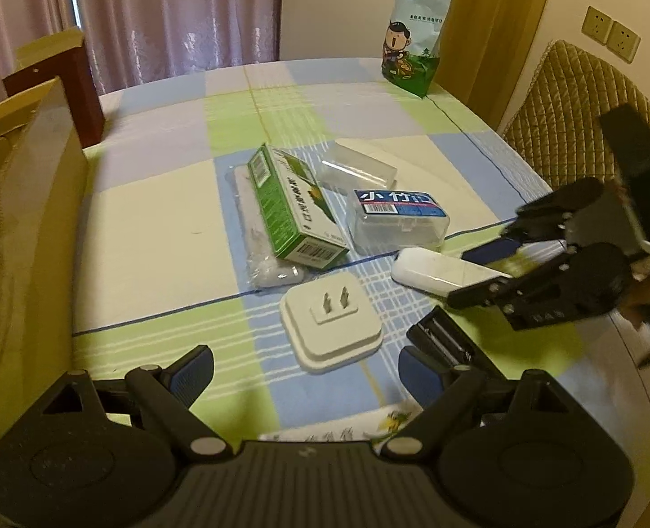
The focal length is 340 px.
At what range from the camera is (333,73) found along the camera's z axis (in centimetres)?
52.1

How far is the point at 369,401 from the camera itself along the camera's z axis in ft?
0.708

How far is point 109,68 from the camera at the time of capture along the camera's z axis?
38.48 inches

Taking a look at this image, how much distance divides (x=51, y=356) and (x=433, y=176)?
411 millimetres

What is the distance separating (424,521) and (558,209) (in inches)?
9.98

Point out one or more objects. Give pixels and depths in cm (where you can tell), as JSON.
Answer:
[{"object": "cardboard box", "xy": [14, 234]}, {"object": "ointment box", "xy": [337, 427], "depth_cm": 17.9}]

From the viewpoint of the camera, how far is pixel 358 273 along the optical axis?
28.0 cm

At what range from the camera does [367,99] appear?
46.9cm

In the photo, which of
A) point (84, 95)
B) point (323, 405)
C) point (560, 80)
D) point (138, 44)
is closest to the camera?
point (323, 405)

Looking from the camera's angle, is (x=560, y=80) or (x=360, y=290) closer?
(x=360, y=290)

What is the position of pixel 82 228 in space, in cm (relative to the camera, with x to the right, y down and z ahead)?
(-24.3, -3.7, 27.1)

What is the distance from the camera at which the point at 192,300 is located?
24.6 cm

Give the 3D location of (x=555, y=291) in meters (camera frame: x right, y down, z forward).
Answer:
(0.143, 0.016, 0.171)

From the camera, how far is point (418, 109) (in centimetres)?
47.4

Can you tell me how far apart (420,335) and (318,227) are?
111mm

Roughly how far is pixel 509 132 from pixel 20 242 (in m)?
1.073

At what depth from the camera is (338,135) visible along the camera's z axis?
39.8 centimetres

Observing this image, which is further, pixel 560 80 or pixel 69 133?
pixel 560 80
